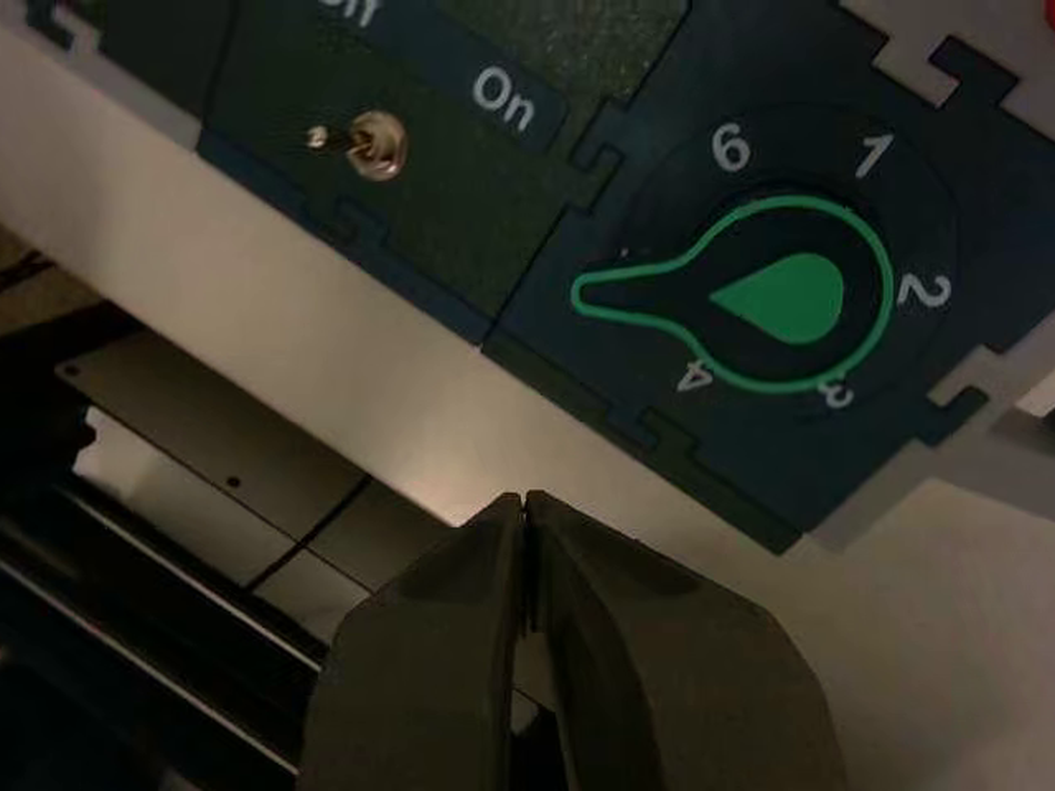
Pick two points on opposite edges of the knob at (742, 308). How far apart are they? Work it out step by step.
Real size ≈ 4.0 cm
Endpoints: (707, 228), (781, 395)
Size in pixels = √((781 - 707)² + (395 - 228)²) = 183 px
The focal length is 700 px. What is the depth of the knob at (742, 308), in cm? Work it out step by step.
Depth = focal length × real size / size in pixels = 700 × 4.0 / 183 = 15.3 cm
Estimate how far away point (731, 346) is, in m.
0.151
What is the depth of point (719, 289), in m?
0.148
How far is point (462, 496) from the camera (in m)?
0.325
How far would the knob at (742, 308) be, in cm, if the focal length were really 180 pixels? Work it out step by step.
Depth = focal length × real size / size in pixels = 180 × 4.0 / 183 = 3.9 cm
